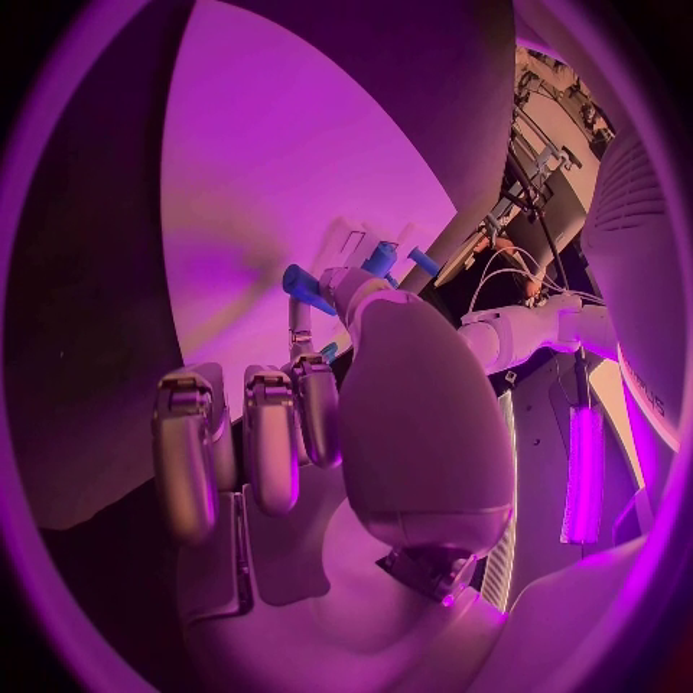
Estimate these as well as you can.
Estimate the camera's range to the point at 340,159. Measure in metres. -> 0.090 metres
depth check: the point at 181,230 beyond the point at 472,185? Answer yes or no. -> No
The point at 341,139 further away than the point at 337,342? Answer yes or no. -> No
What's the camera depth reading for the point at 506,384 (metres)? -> 2.356 metres
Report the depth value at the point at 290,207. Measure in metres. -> 0.096 metres
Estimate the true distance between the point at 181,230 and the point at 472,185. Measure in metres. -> 0.379 metres
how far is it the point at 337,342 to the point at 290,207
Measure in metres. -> 0.314 metres
